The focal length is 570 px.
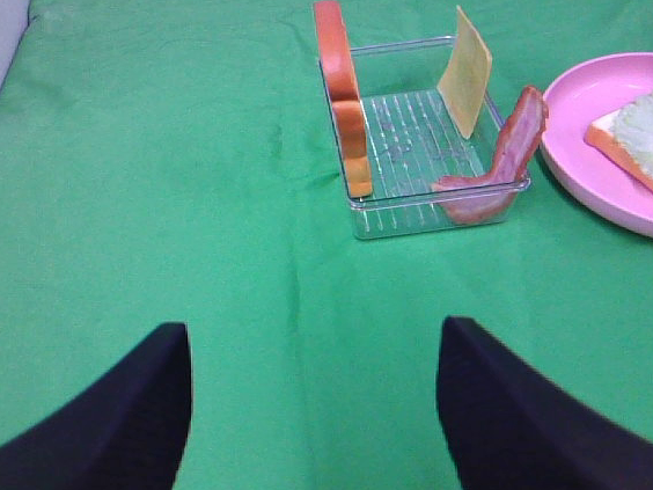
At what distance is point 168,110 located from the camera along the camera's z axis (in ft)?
1.82

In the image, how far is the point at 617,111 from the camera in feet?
1.60

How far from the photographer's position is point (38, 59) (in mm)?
614

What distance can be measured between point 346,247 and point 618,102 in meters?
0.29

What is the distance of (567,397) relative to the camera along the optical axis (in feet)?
0.29

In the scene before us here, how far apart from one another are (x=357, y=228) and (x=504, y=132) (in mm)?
134

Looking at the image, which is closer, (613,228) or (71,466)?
(71,466)

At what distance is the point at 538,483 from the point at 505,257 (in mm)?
370

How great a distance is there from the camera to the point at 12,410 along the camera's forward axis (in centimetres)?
37.4

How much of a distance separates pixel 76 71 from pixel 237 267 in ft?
1.08

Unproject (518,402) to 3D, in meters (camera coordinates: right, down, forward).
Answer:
(0.028, 0.023, 0.087)

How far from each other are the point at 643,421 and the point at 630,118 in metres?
0.25

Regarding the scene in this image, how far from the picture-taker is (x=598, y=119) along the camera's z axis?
19.07 inches

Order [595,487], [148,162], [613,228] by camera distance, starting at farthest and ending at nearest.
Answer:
[148,162] > [613,228] > [595,487]

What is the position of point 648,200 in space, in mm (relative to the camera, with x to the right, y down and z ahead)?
(249, -35, 452)

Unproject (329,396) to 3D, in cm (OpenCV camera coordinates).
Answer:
(0.2, 9.6, 37.2)

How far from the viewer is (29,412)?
14.70 inches

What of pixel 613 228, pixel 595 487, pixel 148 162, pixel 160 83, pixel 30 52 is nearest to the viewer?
pixel 595 487

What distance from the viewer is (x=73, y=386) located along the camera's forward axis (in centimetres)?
38.3

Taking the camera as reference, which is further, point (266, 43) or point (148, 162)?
point (266, 43)

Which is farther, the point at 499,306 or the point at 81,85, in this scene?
the point at 81,85

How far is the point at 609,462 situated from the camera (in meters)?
0.07

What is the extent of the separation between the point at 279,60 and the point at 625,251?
375 mm
